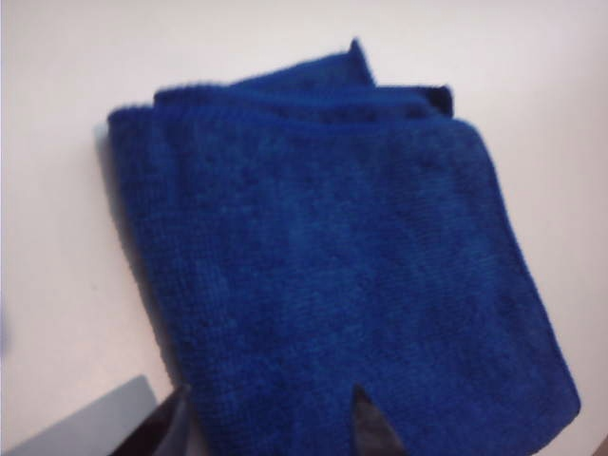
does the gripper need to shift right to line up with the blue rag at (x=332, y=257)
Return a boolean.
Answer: True
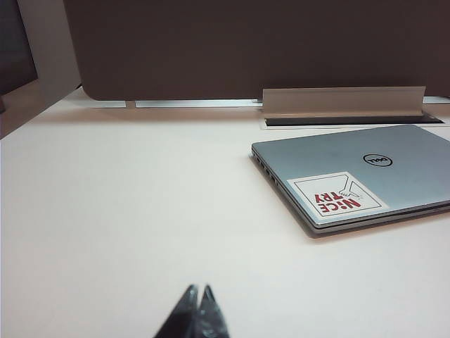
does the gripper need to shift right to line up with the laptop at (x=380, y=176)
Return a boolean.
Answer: True
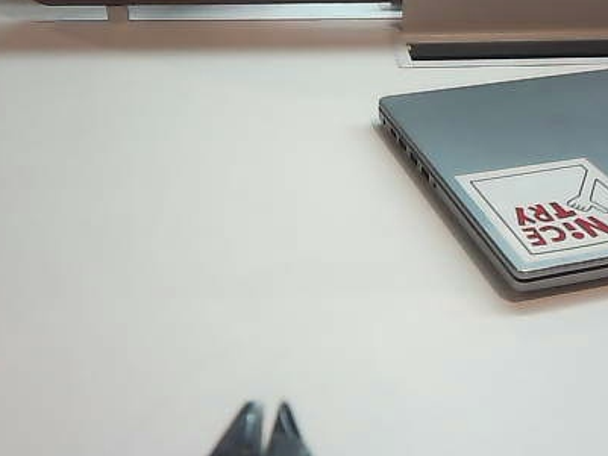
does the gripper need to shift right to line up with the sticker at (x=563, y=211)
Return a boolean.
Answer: True
